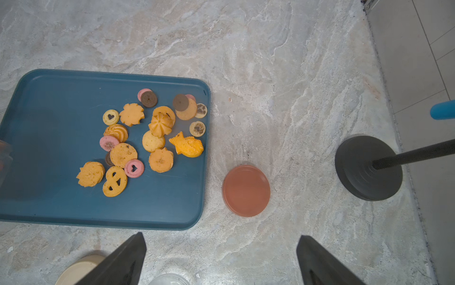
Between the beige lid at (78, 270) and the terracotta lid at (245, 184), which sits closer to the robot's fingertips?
the terracotta lid
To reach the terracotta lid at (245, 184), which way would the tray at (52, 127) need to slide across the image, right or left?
right
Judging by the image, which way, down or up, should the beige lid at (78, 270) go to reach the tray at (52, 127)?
up
